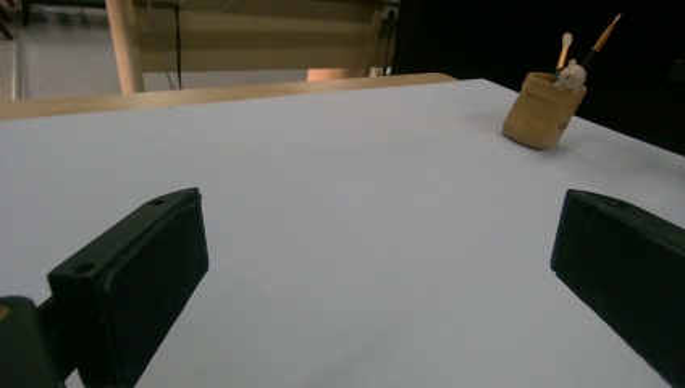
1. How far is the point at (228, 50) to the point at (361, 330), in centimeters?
157.9 centimeters
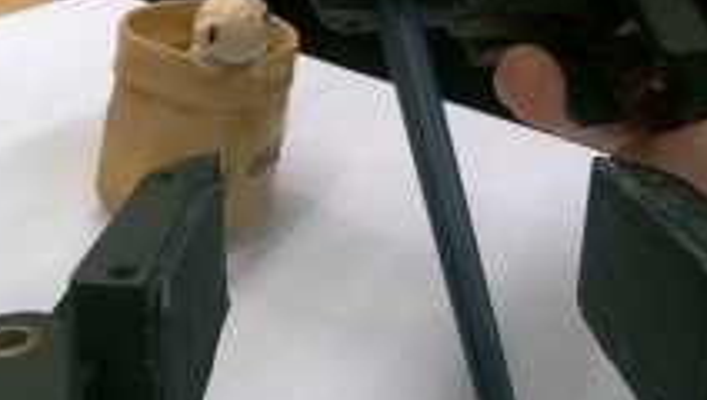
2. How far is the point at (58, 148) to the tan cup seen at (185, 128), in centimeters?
10.1 centimeters
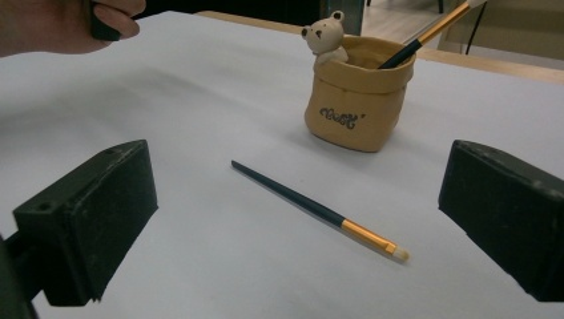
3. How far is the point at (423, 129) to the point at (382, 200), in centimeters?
10.6 centimeters
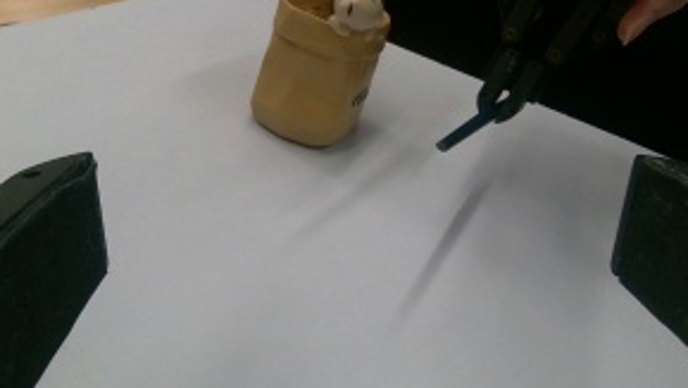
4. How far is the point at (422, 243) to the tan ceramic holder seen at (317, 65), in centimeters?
11.5 centimeters
